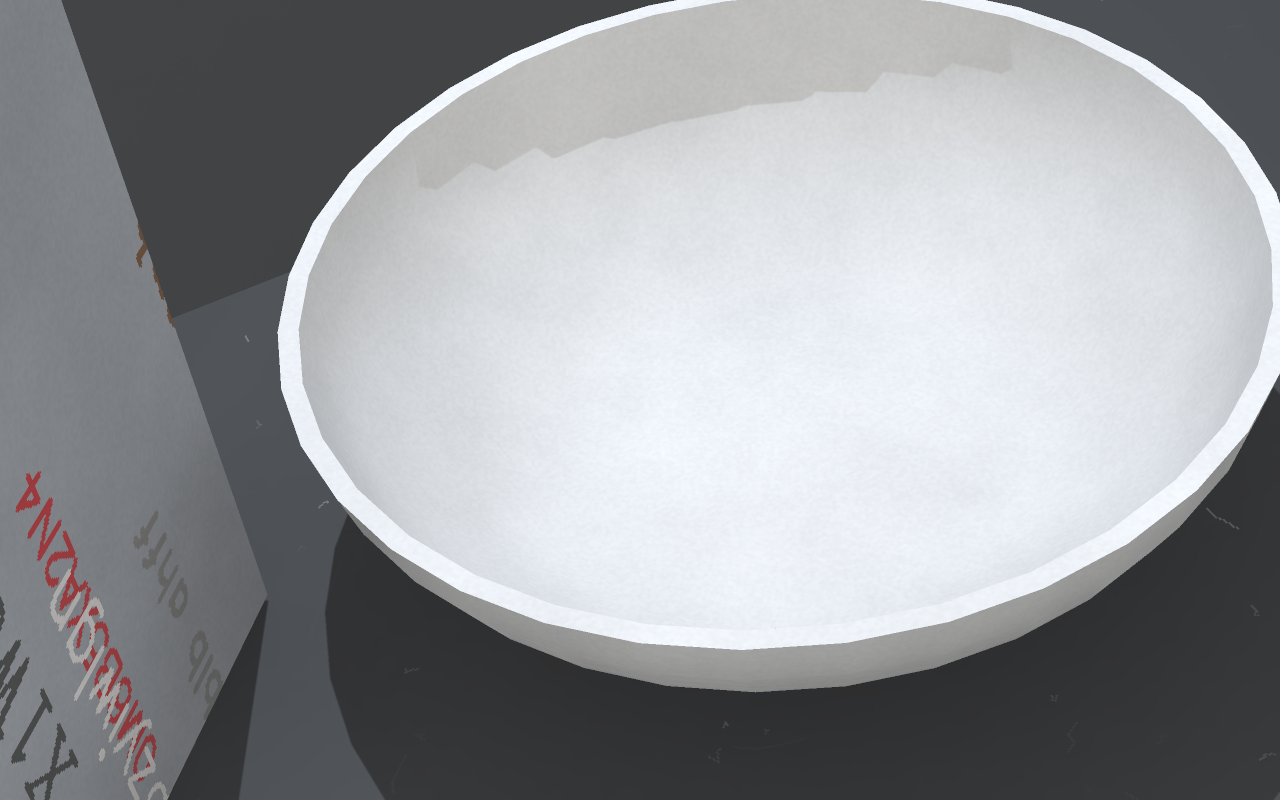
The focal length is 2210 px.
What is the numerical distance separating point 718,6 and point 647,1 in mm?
435

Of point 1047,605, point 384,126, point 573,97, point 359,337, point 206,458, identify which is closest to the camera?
point 1047,605

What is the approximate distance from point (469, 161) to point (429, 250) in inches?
0.66

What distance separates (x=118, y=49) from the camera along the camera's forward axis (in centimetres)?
70.4

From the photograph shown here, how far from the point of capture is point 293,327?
31.2cm

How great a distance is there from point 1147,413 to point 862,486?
0.042 meters

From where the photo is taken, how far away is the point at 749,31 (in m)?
0.362

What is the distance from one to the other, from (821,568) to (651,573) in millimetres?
24

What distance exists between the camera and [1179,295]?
32.3 centimetres

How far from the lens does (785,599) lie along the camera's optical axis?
0.309 metres

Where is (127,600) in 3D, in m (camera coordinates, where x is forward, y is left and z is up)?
(0.285, 0.066, -0.026)

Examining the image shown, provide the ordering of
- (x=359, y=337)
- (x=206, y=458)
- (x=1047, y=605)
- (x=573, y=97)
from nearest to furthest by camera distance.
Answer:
(x=1047, y=605), (x=206, y=458), (x=359, y=337), (x=573, y=97)

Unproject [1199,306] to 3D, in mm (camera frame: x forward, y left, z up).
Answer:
(318, -80, 13)

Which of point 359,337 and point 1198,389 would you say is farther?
point 359,337

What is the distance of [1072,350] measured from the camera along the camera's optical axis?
33.4 centimetres

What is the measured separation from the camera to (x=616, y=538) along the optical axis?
32.2 cm

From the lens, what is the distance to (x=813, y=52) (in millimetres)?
363

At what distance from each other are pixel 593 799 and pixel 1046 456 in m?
0.085

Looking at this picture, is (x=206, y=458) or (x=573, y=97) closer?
(x=206, y=458)

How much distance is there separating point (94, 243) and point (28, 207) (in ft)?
0.052

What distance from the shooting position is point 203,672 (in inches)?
12.12

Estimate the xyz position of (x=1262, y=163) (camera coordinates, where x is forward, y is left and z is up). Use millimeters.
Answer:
(373, -105, 40)

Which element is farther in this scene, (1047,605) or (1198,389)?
(1198,389)
